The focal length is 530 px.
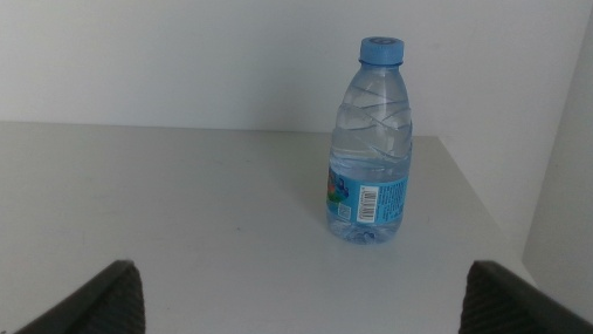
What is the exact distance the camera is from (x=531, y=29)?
61.1 cm

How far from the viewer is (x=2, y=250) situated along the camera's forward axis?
0.41m

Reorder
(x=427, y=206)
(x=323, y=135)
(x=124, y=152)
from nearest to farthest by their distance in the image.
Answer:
(x=427, y=206), (x=124, y=152), (x=323, y=135)

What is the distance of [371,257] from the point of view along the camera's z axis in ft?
1.46

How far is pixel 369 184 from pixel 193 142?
277 mm

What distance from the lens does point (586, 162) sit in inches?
24.11

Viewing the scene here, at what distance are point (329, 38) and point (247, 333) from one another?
368 mm

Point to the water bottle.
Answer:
[369,144]

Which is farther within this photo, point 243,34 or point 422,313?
point 243,34

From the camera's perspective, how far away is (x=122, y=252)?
1.389 ft

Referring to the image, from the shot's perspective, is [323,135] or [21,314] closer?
[21,314]

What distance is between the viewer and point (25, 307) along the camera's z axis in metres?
0.36

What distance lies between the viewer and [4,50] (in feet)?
1.96

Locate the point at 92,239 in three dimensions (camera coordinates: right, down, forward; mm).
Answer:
(-169, 60, 437)

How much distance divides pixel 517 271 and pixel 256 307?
0.711 feet

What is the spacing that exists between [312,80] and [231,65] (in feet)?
0.33

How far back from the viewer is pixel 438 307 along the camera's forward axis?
39.0cm

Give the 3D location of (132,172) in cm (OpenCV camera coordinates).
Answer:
(-17.1, 0.6, 54.7)
